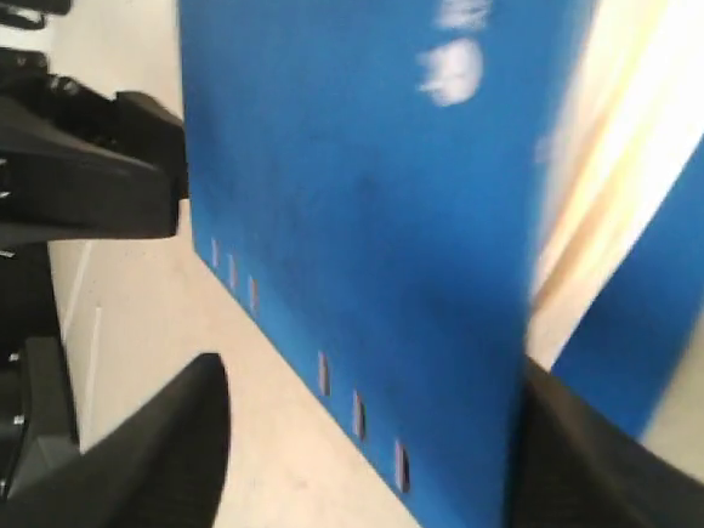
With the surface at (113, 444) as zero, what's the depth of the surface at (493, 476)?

roughly 2.0 cm

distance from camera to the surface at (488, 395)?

roughly 10.5 cm

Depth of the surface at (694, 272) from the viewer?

roughly 11.6 cm

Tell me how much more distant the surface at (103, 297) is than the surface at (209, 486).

roughly 36.1 cm

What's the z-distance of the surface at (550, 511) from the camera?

roughly 8.1 cm

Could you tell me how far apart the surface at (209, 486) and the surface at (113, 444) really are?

roughly 2.7 cm

